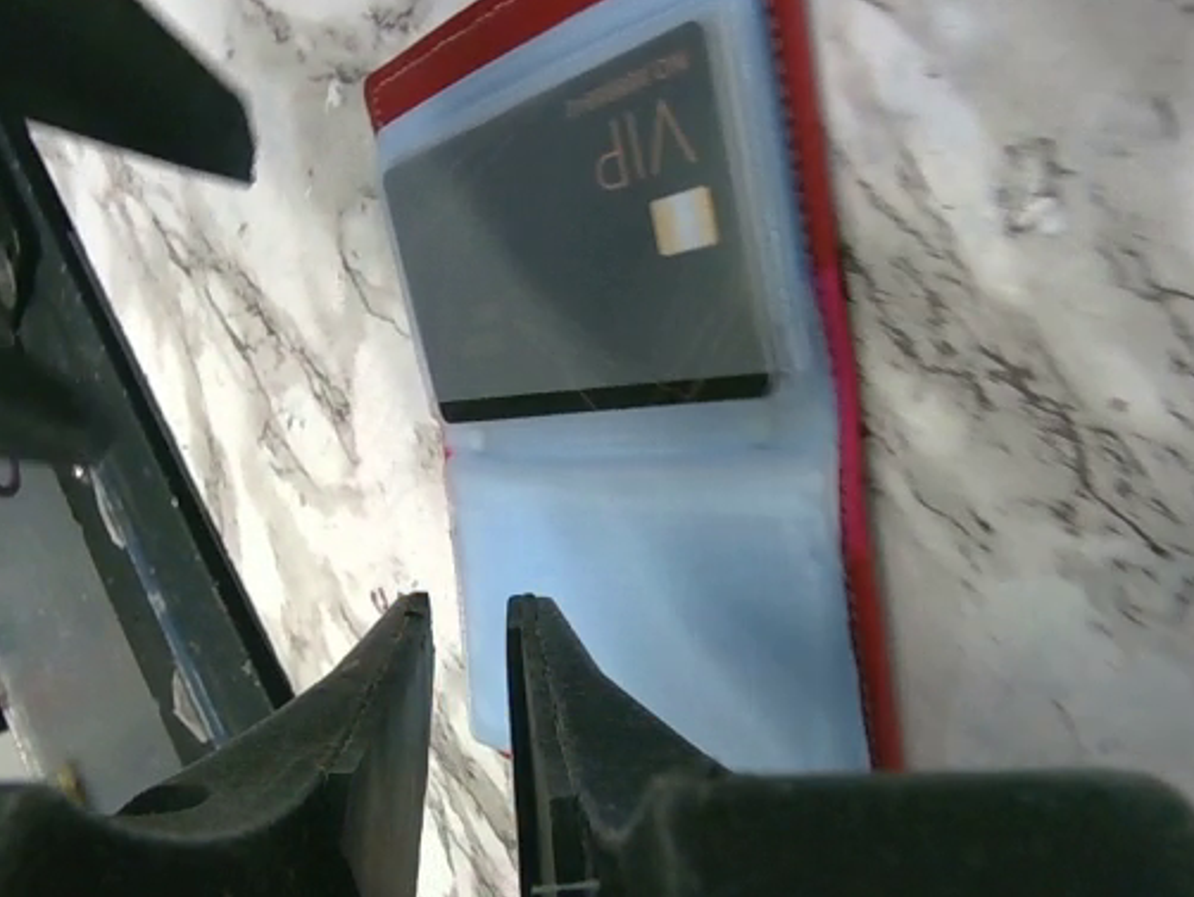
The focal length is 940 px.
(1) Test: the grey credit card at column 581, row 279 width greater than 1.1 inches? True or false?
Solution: true
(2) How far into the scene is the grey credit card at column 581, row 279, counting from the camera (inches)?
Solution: around 6.3 inches
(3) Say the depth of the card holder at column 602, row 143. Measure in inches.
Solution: around 5.8 inches
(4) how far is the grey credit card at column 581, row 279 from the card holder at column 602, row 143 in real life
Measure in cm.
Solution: around 2.2 centimeters
